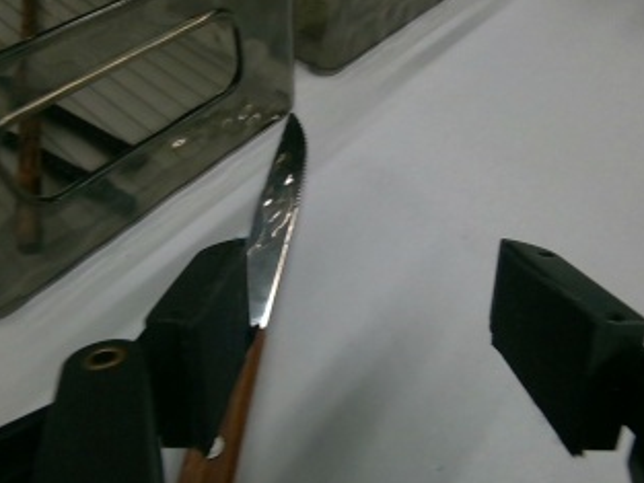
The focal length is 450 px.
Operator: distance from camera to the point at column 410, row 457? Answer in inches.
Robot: 5 in
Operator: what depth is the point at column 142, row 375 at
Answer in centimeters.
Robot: 6 cm
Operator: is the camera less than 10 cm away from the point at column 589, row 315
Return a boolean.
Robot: true
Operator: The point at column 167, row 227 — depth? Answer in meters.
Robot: 0.17 m
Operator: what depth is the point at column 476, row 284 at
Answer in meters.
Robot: 0.16 m
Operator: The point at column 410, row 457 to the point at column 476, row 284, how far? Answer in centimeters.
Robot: 7 cm
